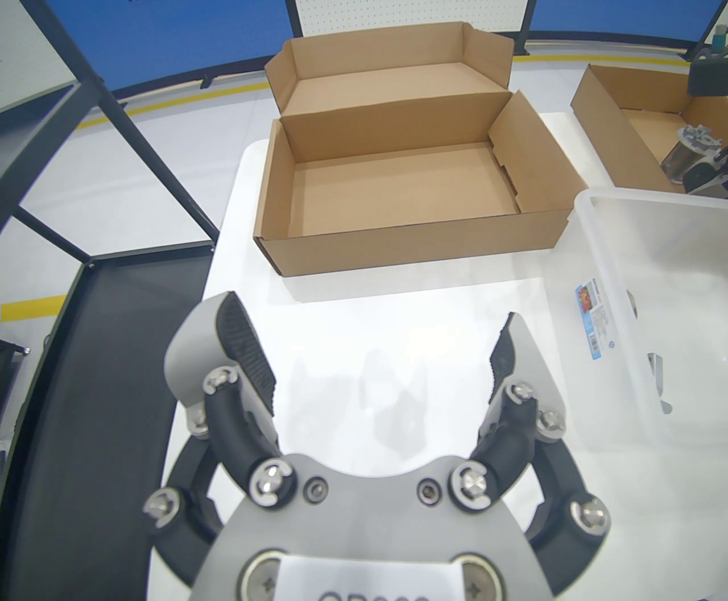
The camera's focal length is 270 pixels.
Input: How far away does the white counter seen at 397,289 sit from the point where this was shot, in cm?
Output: 29 centimeters.
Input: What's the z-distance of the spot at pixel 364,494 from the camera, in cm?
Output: 6 centimeters.
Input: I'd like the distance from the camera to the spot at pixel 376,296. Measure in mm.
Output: 287 millimeters.
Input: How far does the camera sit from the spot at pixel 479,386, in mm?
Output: 240 millimeters.
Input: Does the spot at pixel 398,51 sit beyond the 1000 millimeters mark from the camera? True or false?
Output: False.
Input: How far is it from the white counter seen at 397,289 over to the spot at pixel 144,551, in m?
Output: 0.49 meters.
